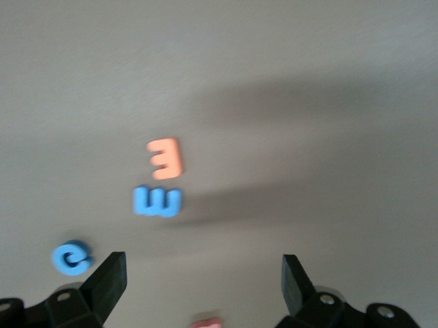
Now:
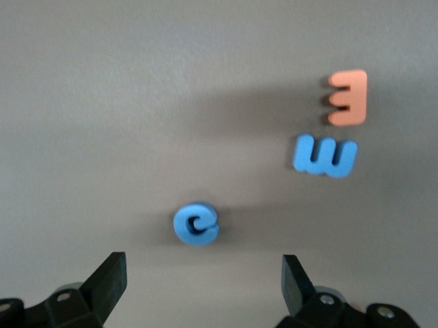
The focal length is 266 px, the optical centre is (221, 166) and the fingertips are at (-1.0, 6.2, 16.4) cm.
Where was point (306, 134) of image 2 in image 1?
[141, 186]
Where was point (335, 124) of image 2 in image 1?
[158, 178]
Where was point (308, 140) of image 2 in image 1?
[142, 191]
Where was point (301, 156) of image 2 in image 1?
[138, 203]
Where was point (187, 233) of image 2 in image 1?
[64, 266]
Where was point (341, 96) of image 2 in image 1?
[160, 157]
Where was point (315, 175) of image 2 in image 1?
[151, 216]
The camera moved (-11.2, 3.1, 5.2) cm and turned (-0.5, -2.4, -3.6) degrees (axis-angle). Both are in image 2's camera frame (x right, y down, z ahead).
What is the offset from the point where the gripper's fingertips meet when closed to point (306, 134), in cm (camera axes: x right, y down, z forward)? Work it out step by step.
Match in image 1: (141, 186)
Lens distortion: small
Corrected for the turn = (141, 186) rotated by (0.5, 2.4, 3.6) degrees = (152, 179)
Disparity in x = 152 - 306 = -154 px
Pixels from centre = 152 - 221 = -69 px
Depth = (focal length * move right - pixels from centre * move ahead) / disparity = (266 * (-11.2) - (-69) * 5.2) / (-154) = (-2979.2 - (-358.8)) / (-154) = -2620.4 / (-154) = 17.0 cm
Right of the camera = (x - centre x) * depth / focal length = (306 - 221) * 17.0 / 266 = 5.4 cm
Down from the camera = (y - centre y) * depth / focal length = (134 - 166) * 17.0 / 266 = -2.0 cm
Offset = (right, down, depth) - fingertips = (5.4, -2.0, 17.0) - (-1.0, 6.2, 16.4) = (6.4, -8.2, 0.6) cm
Would the fingertips close on that exact spot? no
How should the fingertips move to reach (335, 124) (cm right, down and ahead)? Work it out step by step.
Match in image 1: (158, 178)
Lens distortion: small
Corrected for the turn = (158, 178) rotated by (0.5, 2.4, 3.6) degrees = (169, 172)
Disparity in x = 169 - 335 = -166 px
Pixels from centre = 169 - 221 = -52 px
Depth = (focal length * move right - pixels from centre * move ahead) / disparity = (266 * (-11.2) - (-52) * 5.2) / (-166) = (-2979.2 - (-270.4)) / (-166) = -2708.8 / (-166) = 16.3 cm
Right of the camera = (x - centre x) * depth / focal length = (335 - 221) * 16.3 / 266 = 7.0 cm
Down from the camera = (y - centre y) * depth / focal length = (124 - 166) * 16.3 / 266 = -2.6 cm
Offset = (right, down, depth) - fingertips = (7.0, -2.6, 16.3) - (-1.0, 6.2, 16.4) = (8.0, -8.8, -0.1) cm
Would the fingertips close on that exact spot? no
